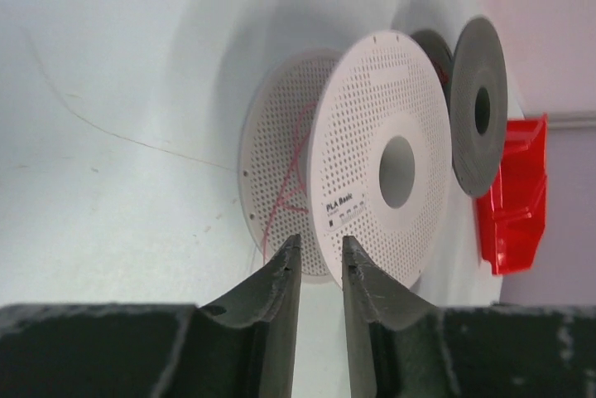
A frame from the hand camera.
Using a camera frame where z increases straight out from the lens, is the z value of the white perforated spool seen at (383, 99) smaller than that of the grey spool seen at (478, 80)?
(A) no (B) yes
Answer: B
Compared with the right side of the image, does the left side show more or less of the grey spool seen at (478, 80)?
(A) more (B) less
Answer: B
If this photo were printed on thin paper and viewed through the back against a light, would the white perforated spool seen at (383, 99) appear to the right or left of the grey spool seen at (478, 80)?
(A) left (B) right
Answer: B
